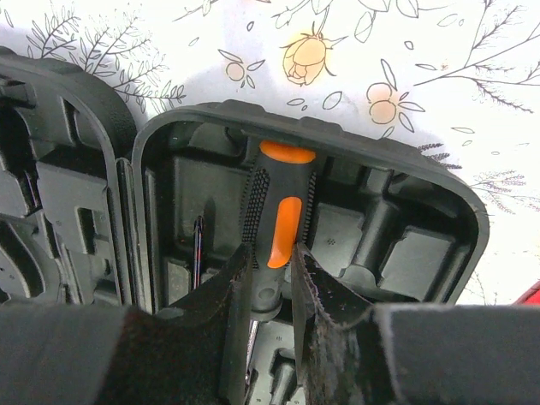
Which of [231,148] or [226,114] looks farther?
[231,148]

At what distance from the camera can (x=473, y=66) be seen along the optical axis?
12.2cm

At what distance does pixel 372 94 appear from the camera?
13.5 centimetres

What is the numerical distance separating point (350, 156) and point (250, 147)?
0.05m

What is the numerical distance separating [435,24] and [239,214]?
0.358 ft

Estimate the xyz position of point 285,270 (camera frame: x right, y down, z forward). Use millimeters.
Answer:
(7, 32, 158)

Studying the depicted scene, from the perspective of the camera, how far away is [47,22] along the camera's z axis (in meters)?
0.15

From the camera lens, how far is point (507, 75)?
0.12 meters

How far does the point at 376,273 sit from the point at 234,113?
97 mm

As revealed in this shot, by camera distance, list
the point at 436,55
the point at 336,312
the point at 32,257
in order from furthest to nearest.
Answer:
the point at 32,257 > the point at 436,55 > the point at 336,312

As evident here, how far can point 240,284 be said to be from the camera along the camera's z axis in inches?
3.66

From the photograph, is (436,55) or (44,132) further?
(44,132)

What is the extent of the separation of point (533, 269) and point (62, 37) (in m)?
0.25

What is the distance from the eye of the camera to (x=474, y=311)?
0.03 meters

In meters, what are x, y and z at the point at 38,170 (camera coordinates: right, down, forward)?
(-0.109, -0.015, 0.158)

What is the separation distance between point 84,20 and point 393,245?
16.3cm

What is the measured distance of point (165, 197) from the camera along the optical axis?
15.6cm

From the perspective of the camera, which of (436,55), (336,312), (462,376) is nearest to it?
(462,376)

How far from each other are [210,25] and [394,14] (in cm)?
7.0

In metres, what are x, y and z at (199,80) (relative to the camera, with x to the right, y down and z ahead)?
(-0.030, -0.053, 0.146)

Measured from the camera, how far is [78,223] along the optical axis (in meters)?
0.17

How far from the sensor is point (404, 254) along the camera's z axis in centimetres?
14.3
